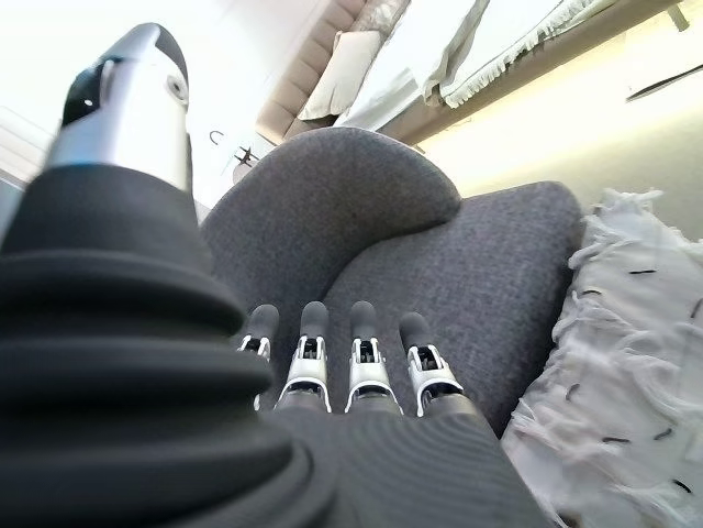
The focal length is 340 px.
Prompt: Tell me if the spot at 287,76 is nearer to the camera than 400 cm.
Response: Yep.

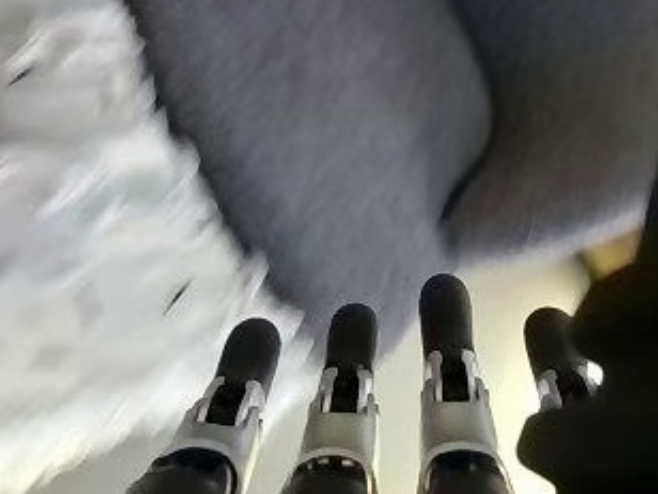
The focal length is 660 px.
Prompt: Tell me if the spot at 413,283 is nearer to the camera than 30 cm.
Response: Nope.

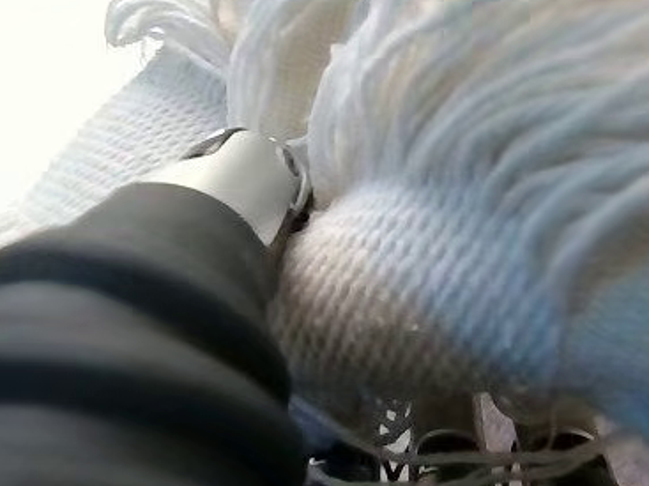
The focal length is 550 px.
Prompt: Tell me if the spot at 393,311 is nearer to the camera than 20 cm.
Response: Yep.

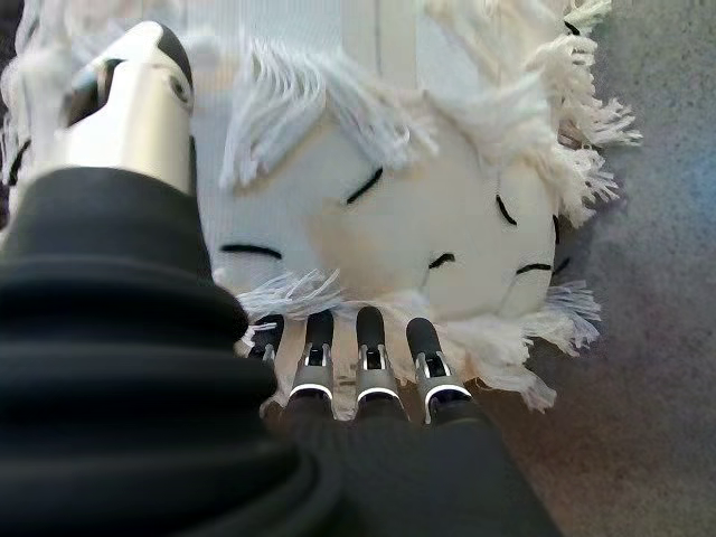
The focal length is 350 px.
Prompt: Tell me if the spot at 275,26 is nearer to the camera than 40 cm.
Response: Yep.

